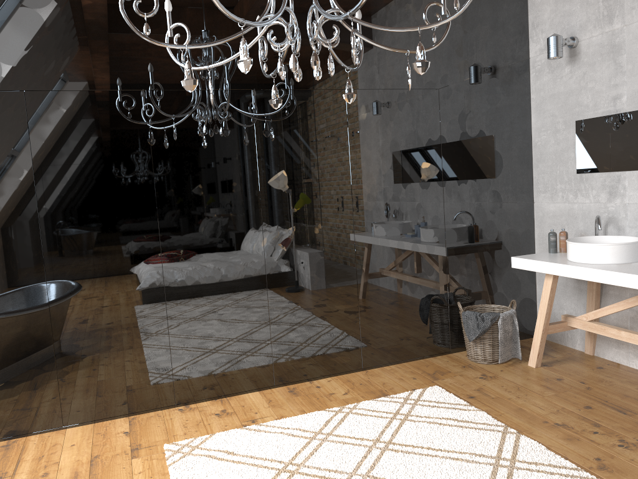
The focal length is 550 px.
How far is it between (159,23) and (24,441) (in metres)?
2.59

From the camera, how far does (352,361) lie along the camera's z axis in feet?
13.0

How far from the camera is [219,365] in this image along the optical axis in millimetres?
3632

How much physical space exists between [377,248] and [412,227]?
32 cm

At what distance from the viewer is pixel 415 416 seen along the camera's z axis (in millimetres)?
3149

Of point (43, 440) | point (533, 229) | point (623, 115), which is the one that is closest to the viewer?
point (43, 440)

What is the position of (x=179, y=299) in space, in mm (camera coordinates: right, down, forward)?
(-890, 378, 3514)

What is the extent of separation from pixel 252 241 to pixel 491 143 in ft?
6.62

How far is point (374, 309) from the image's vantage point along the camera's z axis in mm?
3999

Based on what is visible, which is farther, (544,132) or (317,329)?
(544,132)

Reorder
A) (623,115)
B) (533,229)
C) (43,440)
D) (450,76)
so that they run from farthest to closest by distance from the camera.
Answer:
1. (533,229)
2. (450,76)
3. (623,115)
4. (43,440)

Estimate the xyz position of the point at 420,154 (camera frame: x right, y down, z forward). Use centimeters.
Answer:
(74, -62, 405)

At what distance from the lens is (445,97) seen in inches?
161

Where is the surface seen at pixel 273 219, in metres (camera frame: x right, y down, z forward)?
(-0.30, -0.13, 3.69)

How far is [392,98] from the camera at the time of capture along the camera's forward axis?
155 inches

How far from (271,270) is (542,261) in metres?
1.78

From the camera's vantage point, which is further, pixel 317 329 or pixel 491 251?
pixel 491 251

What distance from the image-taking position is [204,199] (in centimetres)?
353

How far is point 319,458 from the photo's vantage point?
2738mm

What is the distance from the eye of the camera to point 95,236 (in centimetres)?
332

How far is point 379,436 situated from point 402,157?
6.47 feet

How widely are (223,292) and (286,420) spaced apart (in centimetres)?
92

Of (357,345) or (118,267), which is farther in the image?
(357,345)
